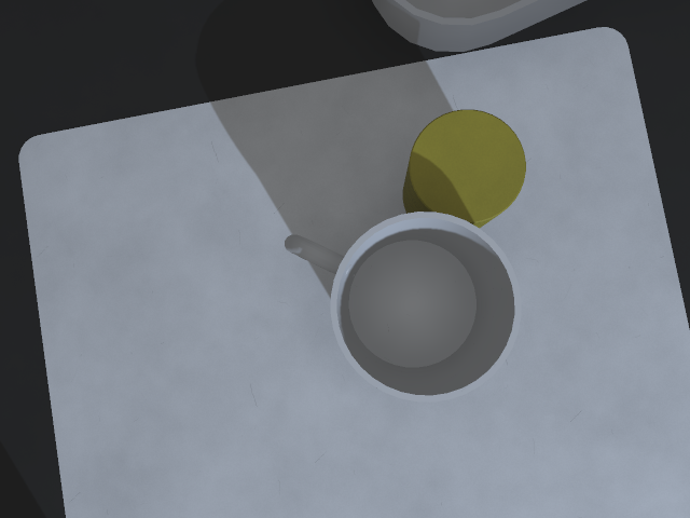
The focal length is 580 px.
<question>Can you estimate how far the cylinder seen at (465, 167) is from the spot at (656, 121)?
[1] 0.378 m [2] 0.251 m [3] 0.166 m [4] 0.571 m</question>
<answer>[3] 0.166 m</answer>
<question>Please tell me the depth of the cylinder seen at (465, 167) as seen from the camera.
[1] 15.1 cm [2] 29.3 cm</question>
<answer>[2] 29.3 cm</answer>
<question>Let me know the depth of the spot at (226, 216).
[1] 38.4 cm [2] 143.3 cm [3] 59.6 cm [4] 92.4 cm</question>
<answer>[1] 38.4 cm</answer>
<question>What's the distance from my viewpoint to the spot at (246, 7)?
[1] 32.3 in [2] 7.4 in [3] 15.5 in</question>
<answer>[3] 15.5 in</answer>
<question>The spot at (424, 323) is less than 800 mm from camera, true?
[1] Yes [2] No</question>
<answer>[1] Yes</answer>
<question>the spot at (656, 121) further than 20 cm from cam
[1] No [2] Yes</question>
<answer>[2] Yes</answer>
